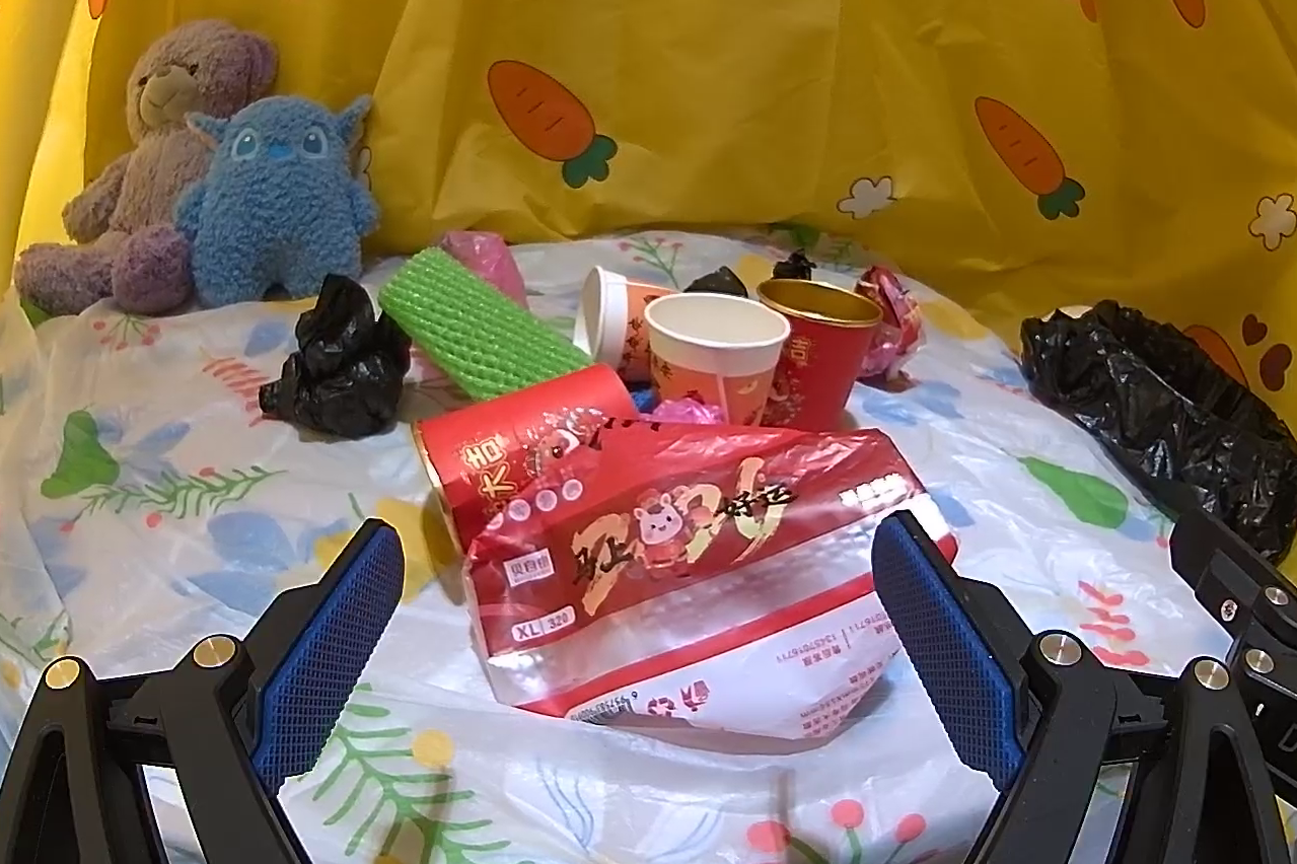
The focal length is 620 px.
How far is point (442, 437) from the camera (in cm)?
21.4
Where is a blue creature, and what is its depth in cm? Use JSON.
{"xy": [282, 213], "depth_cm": 46.5}
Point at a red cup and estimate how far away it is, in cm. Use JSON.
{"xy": [485, 450], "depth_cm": 21.2}
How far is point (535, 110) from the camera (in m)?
0.61
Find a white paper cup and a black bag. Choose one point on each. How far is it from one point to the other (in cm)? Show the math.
White paper cup: pixel (716, 346), depth ≈ 27.7 cm
Black bag: pixel (1155, 377), depth ≈ 33.1 cm
Difference across the image ≈ 33.9 cm
Depth difference = 33.1 - 27.7 = 5.4 cm
Distance = √(difference across the image² + depth difference²) = √(33.9² + 5.4²) = 34.3 cm
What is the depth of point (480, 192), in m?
0.57
